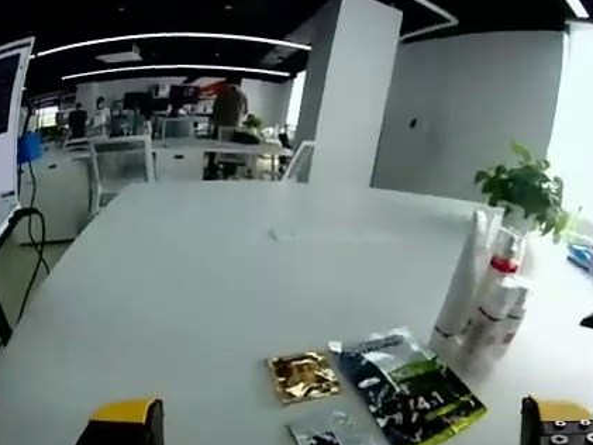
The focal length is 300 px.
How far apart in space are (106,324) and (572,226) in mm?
1832

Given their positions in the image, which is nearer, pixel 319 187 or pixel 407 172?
pixel 319 187

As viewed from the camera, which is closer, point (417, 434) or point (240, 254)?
point (417, 434)

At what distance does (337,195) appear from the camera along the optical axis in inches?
43.14

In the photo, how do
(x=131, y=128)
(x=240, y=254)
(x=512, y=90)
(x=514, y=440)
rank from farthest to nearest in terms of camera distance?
(x=131, y=128)
(x=512, y=90)
(x=240, y=254)
(x=514, y=440)

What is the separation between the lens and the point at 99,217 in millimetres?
665

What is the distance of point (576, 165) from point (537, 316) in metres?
2.239

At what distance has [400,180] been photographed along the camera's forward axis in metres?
3.481

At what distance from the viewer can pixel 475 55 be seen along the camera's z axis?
242.6 cm

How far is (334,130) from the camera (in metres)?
2.893

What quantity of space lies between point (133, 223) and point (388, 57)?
10.046 feet

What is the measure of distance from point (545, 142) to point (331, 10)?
2.490m

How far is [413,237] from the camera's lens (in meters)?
0.729

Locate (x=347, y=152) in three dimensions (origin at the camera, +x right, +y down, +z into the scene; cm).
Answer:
(50.7, -73.2, 301.0)

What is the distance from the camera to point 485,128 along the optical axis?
239.1 centimetres

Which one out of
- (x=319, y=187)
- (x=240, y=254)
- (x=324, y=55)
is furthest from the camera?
(x=324, y=55)

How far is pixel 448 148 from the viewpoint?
2.817 meters

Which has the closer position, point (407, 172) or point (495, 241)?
point (495, 241)

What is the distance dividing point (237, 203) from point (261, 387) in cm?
66.3

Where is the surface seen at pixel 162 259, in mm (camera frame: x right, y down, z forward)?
(-236, 57, 483)

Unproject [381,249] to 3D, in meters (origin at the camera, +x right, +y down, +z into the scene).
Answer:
(0.181, 0.057, 0.619)

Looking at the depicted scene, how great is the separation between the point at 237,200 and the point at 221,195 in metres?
0.089

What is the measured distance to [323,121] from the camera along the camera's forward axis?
2.836m
